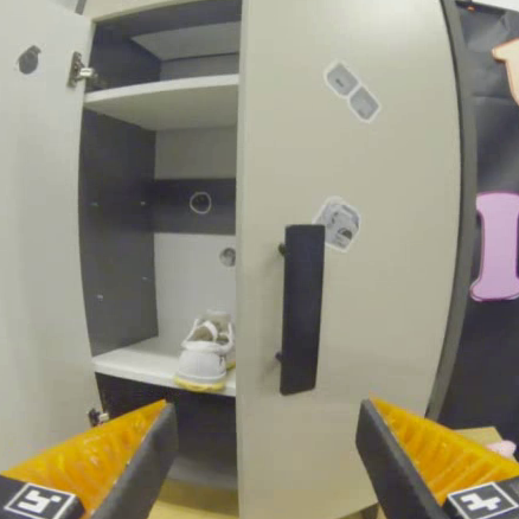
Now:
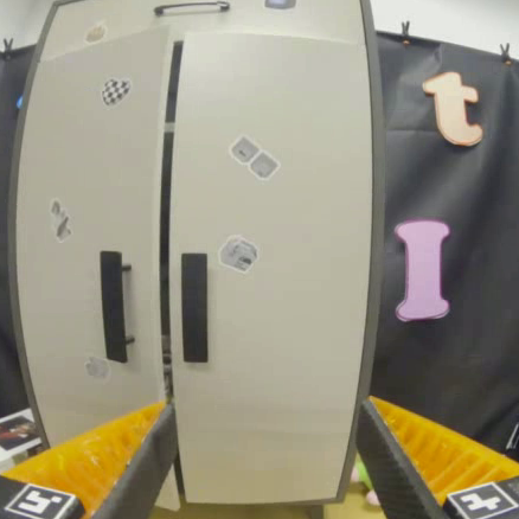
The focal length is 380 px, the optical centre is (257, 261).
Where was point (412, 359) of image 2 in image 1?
[487, 342]
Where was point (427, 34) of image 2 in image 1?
[490, 1]
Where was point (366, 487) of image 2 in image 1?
hidden
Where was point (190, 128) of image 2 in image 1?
[254, 77]
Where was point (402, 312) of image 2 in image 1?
[476, 290]
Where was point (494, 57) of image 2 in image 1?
out of view
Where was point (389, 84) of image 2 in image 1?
[464, 43]
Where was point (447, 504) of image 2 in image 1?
on the gripper
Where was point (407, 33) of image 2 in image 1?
out of view
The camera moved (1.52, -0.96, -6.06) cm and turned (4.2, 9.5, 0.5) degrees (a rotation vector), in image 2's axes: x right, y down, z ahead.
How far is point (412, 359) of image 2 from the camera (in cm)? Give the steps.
Match in image 1: (487, 342)
Lens distortion: too large to triangulate
Depth ≈ 104.1 cm
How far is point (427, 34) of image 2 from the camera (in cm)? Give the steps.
Match in image 1: (490, 1)
Lens distortion: too large to triangulate
Depth ≈ 102.1 cm
